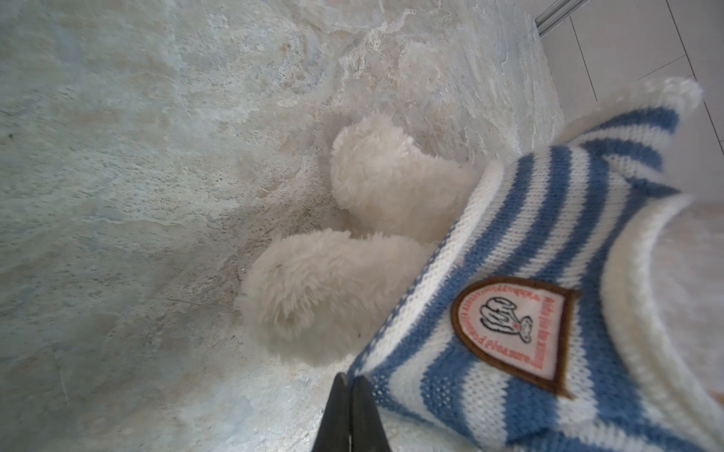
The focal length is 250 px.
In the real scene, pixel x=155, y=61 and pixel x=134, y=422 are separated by 19cm, point to point.
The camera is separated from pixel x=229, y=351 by 15cm.
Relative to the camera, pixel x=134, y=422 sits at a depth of 12cm.
